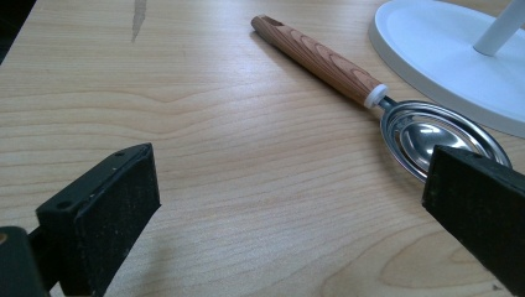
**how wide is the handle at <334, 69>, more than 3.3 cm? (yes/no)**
No

